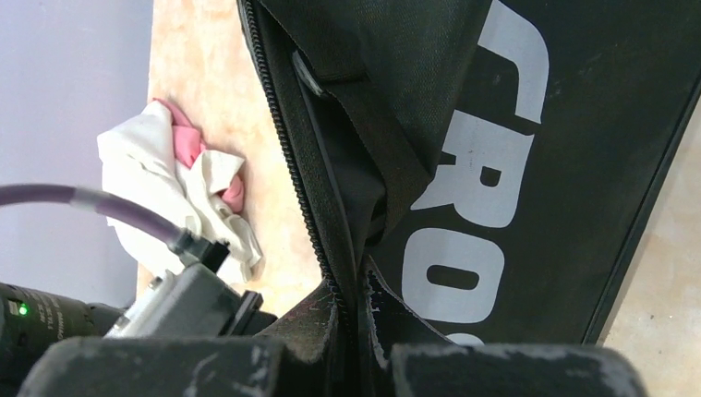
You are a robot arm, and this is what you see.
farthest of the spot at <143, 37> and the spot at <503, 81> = spot at <143, 37>
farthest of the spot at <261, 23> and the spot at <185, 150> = spot at <185, 150>
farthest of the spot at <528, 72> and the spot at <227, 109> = spot at <227, 109>
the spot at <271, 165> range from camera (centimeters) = 41.5
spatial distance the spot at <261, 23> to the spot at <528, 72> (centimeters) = 15.8
